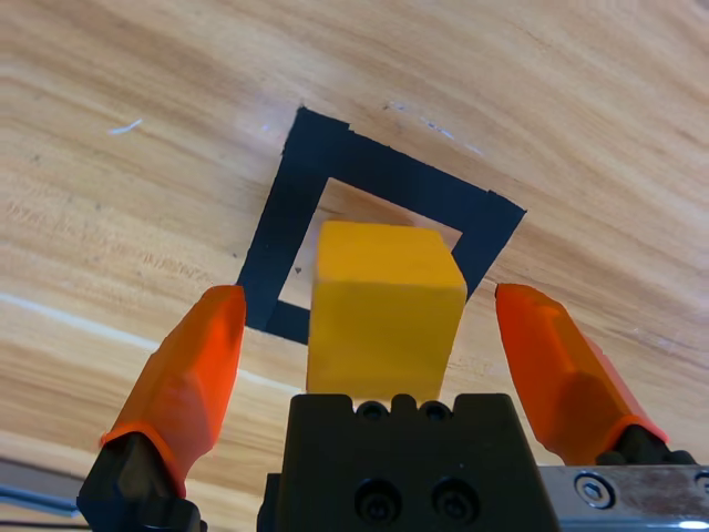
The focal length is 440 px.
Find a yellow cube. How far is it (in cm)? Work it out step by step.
Location: (390, 290)
Edges: (311, 305), (459, 320)
Apparent span = √((459 - 311)² + (320 - 305)²) = 149 px
Actual span ≈ 4.0 cm
Depth = focal length × actual span / apparent span = 440 × 4.0 / 149 = 11.8 cm
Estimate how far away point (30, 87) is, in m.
0.158
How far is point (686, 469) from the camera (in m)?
0.077
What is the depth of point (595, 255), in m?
0.194
